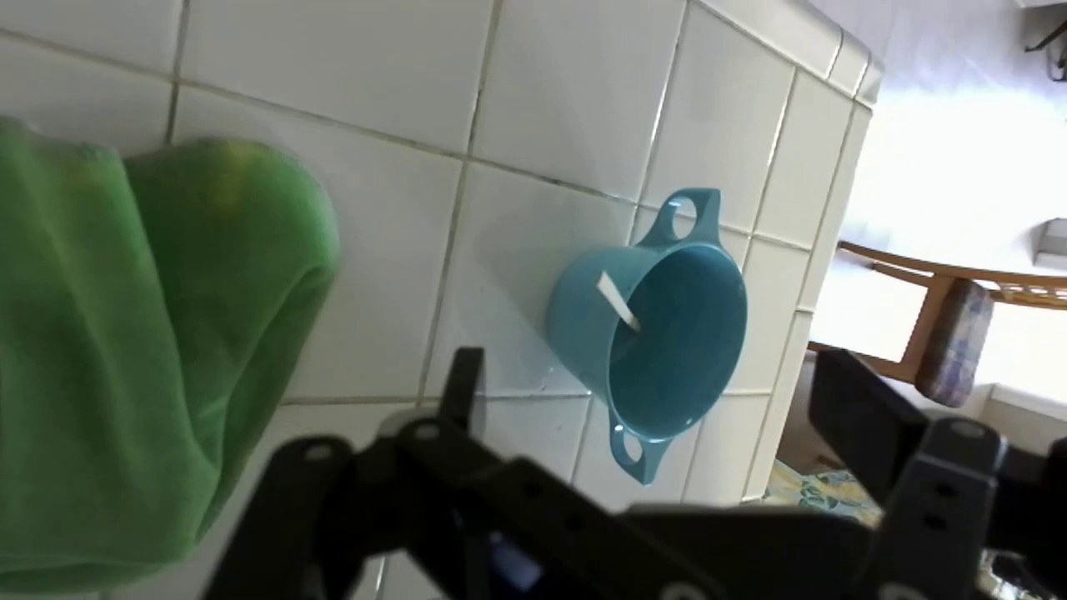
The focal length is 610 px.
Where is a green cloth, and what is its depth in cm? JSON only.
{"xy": [168, 247], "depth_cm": 19.7}
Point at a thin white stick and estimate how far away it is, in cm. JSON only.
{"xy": [605, 284], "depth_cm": 28.1}
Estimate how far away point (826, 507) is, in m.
1.492
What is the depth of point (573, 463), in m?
0.354
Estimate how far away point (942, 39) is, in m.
2.456
